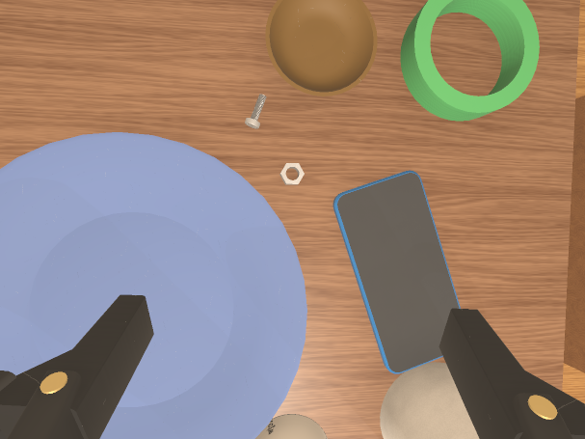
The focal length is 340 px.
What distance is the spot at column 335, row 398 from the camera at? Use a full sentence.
The distance between the lens and the spot at column 335, row 398 is 0.279 m.

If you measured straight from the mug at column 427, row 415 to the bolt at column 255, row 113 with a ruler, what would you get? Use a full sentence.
The distance from the mug at column 427, row 415 to the bolt at column 255, row 113 is 0.246 m.

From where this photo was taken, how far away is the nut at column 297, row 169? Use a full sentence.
From the viewpoint of this photo, the nut at column 297, row 169 is 0.264 m away.

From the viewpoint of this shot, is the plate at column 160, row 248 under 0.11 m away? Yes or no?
no

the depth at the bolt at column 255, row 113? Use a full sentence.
By my estimate, the bolt at column 255, row 113 is 0.258 m from the camera.

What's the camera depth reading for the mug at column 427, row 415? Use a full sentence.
The depth of the mug at column 427, row 415 is 0.234 m.

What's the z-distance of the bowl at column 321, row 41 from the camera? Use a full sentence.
The camera sees the bowl at column 321, row 41 at a depth of 0.267 m.

